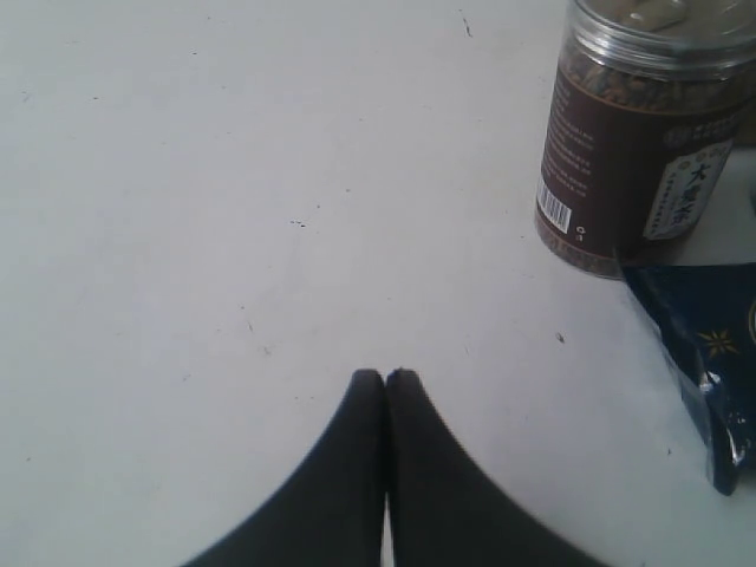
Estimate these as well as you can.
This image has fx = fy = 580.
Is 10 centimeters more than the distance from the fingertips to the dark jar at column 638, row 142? nope
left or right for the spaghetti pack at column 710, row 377 right
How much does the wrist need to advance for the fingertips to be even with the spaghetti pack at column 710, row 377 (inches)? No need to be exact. 3 inches
